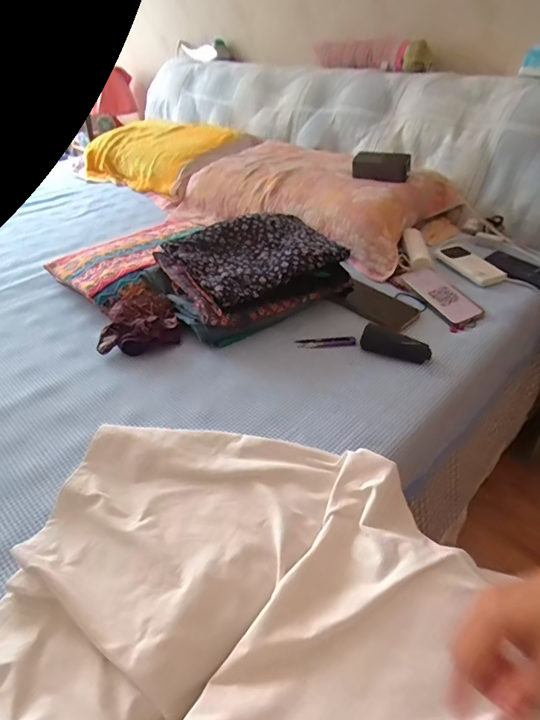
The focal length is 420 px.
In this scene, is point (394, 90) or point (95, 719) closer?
point (95, 719)

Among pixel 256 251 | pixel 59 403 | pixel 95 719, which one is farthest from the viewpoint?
pixel 256 251

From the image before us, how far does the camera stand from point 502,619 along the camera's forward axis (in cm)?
30.6

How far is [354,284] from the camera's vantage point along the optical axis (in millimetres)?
833

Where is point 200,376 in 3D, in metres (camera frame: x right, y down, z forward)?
(-0.108, 0.026, 0.656)

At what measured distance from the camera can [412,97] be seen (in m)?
1.099

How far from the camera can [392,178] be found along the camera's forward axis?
3.243ft

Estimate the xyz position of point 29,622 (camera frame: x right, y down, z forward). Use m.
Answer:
(-0.216, 0.236, 0.381)

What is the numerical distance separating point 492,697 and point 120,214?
1.234m

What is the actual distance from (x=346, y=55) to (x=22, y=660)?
158.6 centimetres

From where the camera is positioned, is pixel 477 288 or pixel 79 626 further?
pixel 477 288

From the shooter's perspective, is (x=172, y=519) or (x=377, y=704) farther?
(x=172, y=519)

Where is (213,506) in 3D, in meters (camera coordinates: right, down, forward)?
(-0.064, 0.166, 0.482)

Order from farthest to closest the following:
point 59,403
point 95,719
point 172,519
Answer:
point 59,403
point 172,519
point 95,719

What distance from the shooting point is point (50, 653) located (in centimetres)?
36.5

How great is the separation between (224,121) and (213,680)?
164.8 cm

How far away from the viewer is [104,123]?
2.110 m

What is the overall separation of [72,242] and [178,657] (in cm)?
97.2

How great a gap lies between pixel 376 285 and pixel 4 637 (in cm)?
76.7

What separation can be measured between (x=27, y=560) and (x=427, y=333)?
0.651 meters

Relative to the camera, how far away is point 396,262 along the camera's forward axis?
0.884 metres

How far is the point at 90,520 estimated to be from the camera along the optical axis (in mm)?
459

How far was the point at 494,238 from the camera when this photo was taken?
0.976 metres
